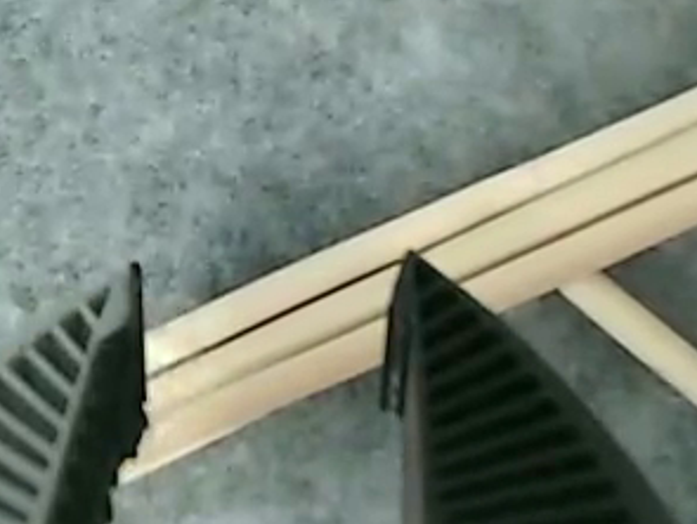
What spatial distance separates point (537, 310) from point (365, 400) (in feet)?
0.090

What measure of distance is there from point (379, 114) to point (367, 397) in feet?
0.133

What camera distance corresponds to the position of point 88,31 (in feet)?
0.499

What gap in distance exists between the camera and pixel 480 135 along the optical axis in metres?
0.154

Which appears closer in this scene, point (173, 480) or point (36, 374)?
point (36, 374)

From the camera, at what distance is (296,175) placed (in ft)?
0.503

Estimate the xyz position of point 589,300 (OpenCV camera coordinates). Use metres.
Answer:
(0.033, 0.005, 0.151)

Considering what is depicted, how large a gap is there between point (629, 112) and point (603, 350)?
0.111ft

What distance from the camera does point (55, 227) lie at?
153mm

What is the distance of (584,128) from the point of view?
0.154 metres

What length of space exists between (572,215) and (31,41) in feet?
0.266

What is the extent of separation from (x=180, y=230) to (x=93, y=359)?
0.150 ft

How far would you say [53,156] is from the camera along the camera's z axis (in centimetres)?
15.3

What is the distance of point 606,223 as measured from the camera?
147 mm

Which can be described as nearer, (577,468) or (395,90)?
(577,468)

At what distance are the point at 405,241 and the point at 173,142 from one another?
0.036m

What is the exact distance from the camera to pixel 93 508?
106 millimetres

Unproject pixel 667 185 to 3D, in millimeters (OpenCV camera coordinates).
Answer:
(42, -10, 147)

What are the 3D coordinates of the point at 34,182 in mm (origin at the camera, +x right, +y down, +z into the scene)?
(-46, -11, 153)

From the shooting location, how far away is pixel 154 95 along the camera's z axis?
6.01 inches

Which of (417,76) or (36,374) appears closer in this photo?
(36,374)
